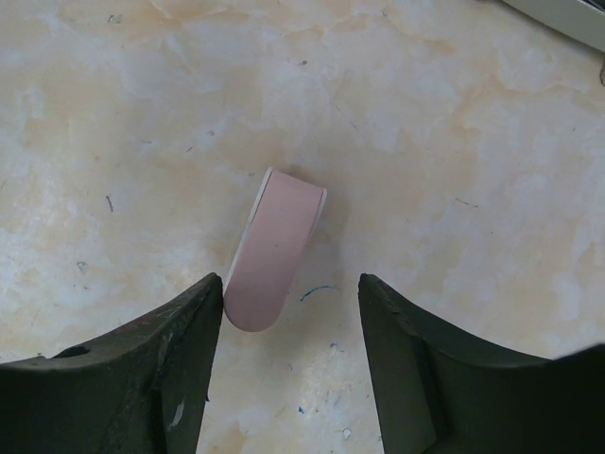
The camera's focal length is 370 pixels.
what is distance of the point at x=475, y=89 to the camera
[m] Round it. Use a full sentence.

From the lens, the point at x=475, y=89 is about 0.18 m away.

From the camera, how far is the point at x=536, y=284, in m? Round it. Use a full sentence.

In camera coordinates, the point at x=536, y=284 has a depth of 0.19 m.

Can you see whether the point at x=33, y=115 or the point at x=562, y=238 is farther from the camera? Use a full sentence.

Checking the point at x=33, y=115 against the point at x=562, y=238, the farther from the camera turns out to be the point at x=562, y=238.

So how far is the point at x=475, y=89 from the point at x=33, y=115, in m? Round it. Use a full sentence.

The real-world distance between the point at x=475, y=89 and the point at x=33, y=115 is approximately 0.21 m.

